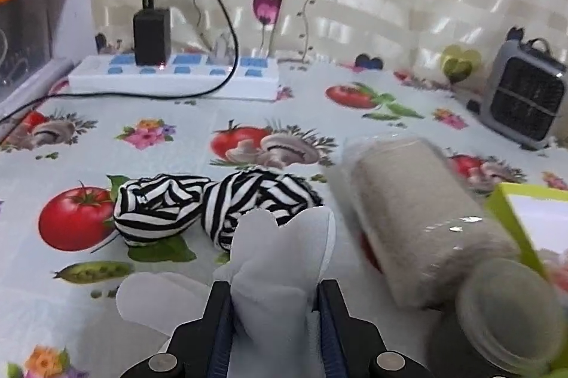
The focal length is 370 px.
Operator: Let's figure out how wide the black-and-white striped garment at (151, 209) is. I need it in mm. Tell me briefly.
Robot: Somewhere near 42 mm.
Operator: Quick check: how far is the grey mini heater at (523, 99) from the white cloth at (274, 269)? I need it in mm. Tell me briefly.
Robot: Somewhere around 473 mm.
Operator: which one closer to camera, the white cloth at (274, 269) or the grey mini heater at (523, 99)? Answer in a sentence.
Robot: The nearer one is the white cloth.
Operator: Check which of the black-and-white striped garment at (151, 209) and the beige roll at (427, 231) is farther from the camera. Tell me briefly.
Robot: Probably the black-and-white striped garment.
